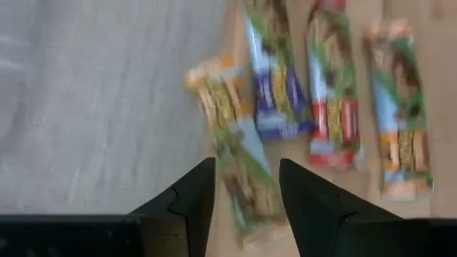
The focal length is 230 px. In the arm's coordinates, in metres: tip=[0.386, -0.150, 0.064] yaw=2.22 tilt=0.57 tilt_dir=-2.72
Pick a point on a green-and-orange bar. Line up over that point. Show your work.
Green-and-orange bar: pixel (232, 143)
Where the gripper would land: (234, 173)
Offset right in the image ≈ -0.001 m
Offset up in the image ≈ 0.022 m
Image right, in the arm's axes = (cos(yaw), sin(yaw)) = (cos(2.22), sin(2.22)) = (-0.605, 0.797)
Image up, in the arm's axes = (-sin(yaw), cos(yaw)) = (-0.797, -0.605)
Move = offset right × image right + offset up × image up = -0.001 × (-0.605, 0.797) + 0.022 × (-0.797, -0.605) = (-0.017, -0.014) m
Goal = tip + move = (0.386, -0.150) + (-0.017, -0.014) = (0.369, -0.164) m
Distance to move = √((-0.017)² + (-0.014)²) = 0.022 m
Lined up already (within 0.02 m)? 0.022 ≥ 0.02, so no
